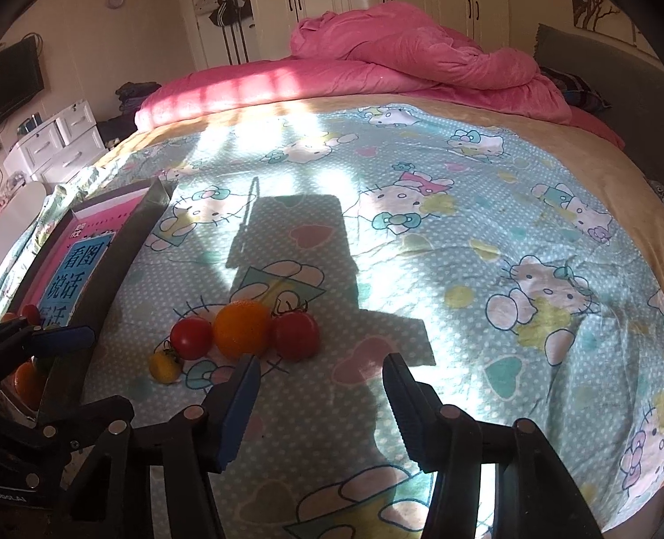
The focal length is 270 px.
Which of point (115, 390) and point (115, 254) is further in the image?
point (115, 254)

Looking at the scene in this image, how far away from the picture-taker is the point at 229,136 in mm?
429

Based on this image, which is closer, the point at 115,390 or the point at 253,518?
the point at 253,518

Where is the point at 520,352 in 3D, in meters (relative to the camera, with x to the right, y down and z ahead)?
(0.116, 0.048, 0.131)

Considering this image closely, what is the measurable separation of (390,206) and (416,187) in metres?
0.045

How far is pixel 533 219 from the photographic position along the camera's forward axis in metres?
0.223

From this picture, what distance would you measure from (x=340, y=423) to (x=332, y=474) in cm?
2.8

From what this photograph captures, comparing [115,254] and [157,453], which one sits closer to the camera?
[157,453]

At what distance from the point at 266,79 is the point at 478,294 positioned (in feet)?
2.411

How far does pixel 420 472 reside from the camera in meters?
0.096

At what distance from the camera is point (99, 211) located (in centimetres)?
29.5

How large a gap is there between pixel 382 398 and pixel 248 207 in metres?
0.218

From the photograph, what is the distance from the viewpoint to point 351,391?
0.132 meters

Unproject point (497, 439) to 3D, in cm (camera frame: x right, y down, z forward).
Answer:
(5.1, 5.0, 5.9)

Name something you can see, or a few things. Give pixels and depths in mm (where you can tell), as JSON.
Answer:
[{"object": "shallow tray", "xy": [121, 262], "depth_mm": 211}, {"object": "rumpled pink duvet", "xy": [396, 62], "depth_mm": 495}, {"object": "dark television", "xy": [6, 89]}]

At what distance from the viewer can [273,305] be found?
0.181 m

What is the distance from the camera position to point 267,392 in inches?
5.50

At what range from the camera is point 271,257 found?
21.1 cm
